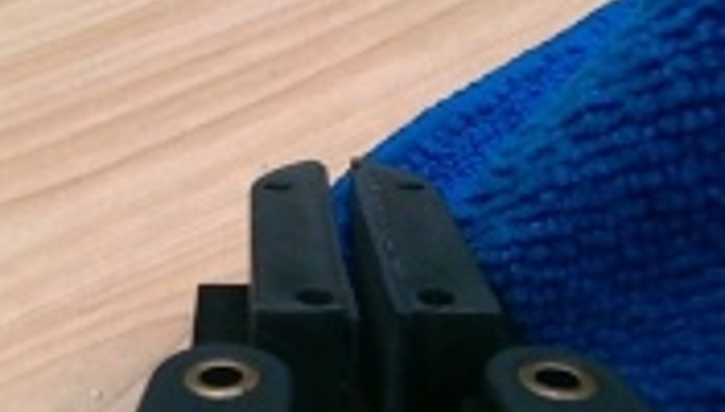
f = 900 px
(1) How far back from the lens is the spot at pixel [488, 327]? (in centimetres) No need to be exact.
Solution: 8 centimetres
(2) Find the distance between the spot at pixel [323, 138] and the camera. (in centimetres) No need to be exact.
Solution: 21 centimetres
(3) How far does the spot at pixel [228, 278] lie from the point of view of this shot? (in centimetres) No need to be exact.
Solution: 18 centimetres
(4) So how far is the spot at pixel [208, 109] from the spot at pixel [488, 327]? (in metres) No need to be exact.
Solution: 0.15 metres
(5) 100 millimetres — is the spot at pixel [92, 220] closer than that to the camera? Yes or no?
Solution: no
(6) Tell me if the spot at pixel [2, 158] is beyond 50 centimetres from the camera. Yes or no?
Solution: no
